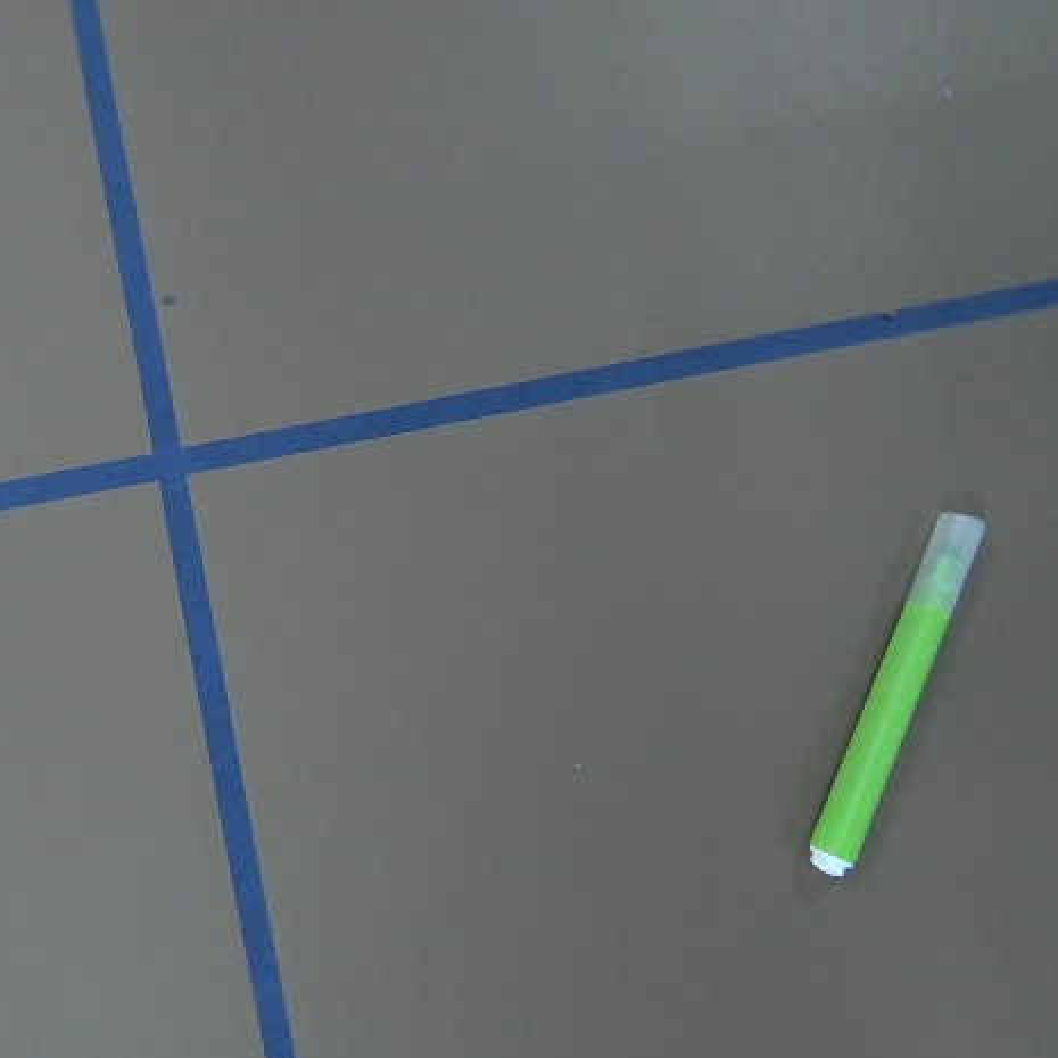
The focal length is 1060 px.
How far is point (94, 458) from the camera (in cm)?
38.0
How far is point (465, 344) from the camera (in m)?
0.39
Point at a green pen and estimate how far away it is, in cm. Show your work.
Position in the image: (854, 797)
Opposite edges: (824, 872), (966, 517)
Size in pixels = sqrt((966 - 824)**2 + (872 - 517)**2) = 382 px
Physical size ~ 13.4 cm
Distance = focal length * physical size / size in pixels = 1060 * 13.4 / 382 = 37.2 cm
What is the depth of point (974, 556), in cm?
38.5
